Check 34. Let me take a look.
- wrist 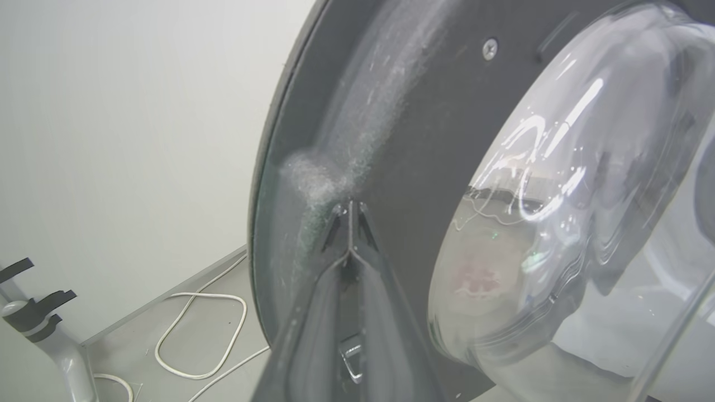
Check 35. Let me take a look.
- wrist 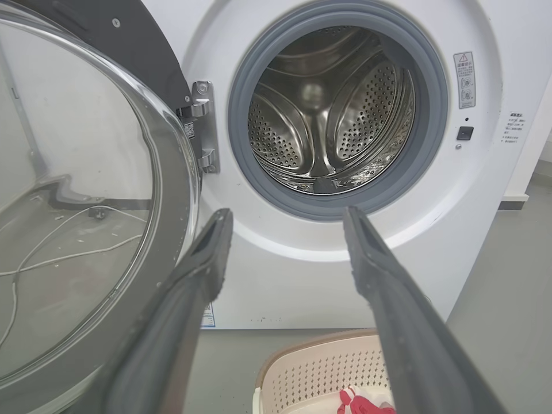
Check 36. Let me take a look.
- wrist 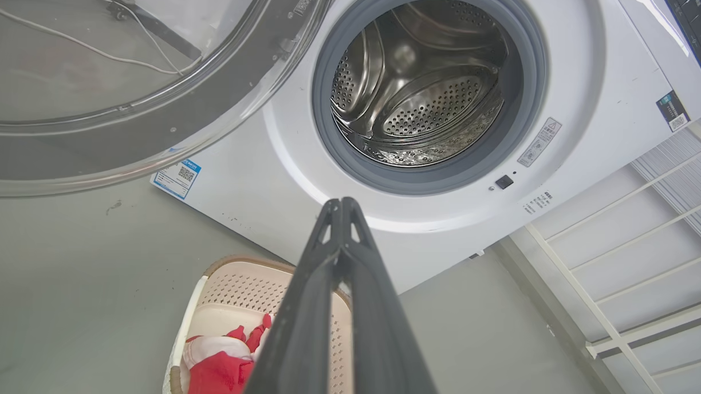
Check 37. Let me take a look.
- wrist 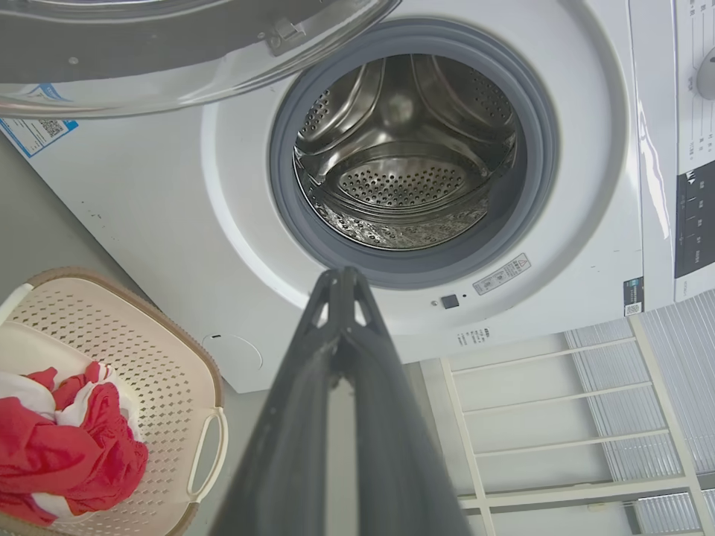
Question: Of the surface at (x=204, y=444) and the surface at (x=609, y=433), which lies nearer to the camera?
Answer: the surface at (x=204, y=444)

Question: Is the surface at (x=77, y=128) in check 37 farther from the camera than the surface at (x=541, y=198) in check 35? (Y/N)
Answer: N

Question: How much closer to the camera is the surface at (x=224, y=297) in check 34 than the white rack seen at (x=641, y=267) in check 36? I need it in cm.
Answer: 46.0 cm

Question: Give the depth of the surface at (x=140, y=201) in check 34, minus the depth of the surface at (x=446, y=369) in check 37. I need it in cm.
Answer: -131.8 cm

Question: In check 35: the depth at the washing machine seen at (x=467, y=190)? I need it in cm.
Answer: about 46.7 cm

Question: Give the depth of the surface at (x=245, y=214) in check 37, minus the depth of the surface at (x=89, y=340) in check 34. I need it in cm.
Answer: -17.2 cm

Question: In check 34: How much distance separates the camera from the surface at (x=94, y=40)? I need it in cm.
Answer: about 49.5 cm

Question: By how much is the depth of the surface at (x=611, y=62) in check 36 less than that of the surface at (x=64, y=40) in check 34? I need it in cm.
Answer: 11.0 cm

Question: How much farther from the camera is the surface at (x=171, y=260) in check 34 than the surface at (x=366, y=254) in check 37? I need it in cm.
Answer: 17.6 cm

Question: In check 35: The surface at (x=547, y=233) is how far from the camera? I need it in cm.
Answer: about 99.7 cm

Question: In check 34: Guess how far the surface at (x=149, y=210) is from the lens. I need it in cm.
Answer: about 67.3 cm

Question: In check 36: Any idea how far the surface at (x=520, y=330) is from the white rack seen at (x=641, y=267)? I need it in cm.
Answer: about 67.6 cm

